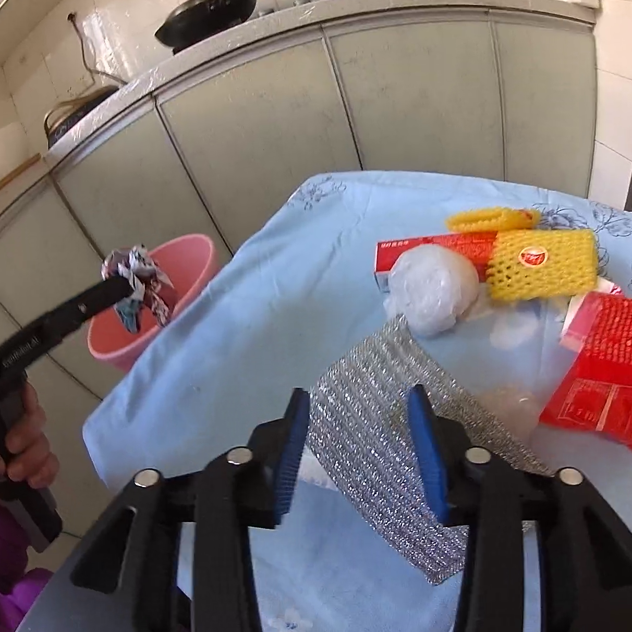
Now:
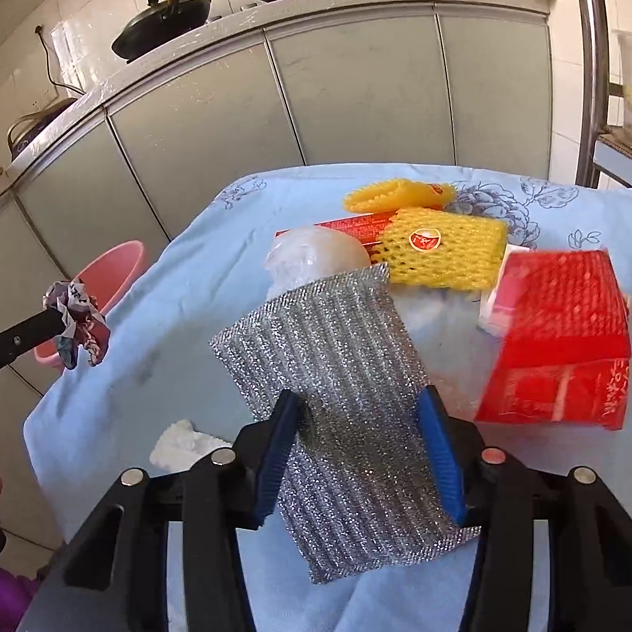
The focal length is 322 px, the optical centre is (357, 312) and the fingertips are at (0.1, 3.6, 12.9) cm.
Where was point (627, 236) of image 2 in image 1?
out of view
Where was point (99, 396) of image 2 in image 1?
[180, 398]
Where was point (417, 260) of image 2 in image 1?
[530, 275]
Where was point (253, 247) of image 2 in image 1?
[344, 251]
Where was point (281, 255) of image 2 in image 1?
[409, 274]
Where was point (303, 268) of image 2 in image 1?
[433, 287]
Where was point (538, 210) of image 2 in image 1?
[607, 237]
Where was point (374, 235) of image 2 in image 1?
[478, 255]
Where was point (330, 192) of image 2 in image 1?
[416, 202]
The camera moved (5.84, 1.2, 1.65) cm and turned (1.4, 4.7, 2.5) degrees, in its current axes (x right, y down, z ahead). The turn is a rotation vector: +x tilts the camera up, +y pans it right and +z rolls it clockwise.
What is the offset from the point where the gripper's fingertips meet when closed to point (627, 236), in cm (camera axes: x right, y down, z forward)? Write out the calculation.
In image 1: out of view, so can't triangulate
Depth ≈ 18.7 cm
Right of the camera ≈ 22.0 cm
Down from the camera ≈ -6.2 cm
Offset = (right, down, depth) - fingertips = (22.0, -6.2, 18.7) - (0.1, 3.6, 12.9) = (21.9, -9.8, 5.8) cm
Between the fingers? no
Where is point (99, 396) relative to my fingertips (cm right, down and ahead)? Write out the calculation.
In image 1: (180, 398)
Lens distortion: too large to triangulate
Depth ≈ 19.9 cm
Right of the camera ≈ -21.7 cm
Down from the camera ≈ 7.0 cm
Offset = (right, down, depth) - fingertips = (-21.7, 7.0, 19.9) - (0.1, 3.6, 12.9) = (-21.8, 3.4, 7.0) cm
Between the fingers? no
